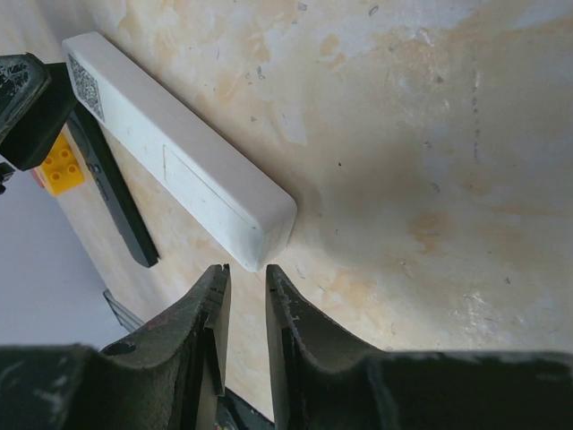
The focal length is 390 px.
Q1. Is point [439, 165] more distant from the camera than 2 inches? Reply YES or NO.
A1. YES

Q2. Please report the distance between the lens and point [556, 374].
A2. Around 3.5 centimeters.

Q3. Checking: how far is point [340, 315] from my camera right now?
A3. About 16.9 centimeters.

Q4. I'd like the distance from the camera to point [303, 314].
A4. 9.4 centimeters, roughly.

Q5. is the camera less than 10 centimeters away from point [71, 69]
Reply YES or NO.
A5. NO

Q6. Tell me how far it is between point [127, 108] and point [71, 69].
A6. About 5.7 centimeters.

